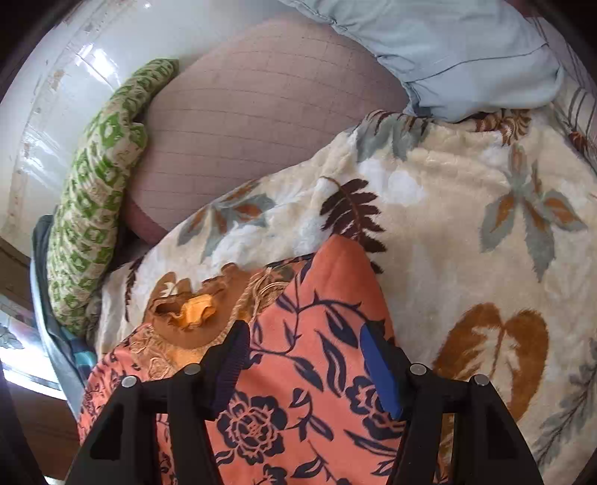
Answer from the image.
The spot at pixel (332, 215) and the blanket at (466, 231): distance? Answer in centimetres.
12.4
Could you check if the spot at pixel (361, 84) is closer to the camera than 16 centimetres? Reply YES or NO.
NO
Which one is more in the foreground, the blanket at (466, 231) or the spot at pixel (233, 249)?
blanket at (466, 231)
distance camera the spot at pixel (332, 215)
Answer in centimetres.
20.9
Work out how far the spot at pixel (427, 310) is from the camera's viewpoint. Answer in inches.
6.0
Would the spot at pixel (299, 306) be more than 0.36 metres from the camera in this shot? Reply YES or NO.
NO
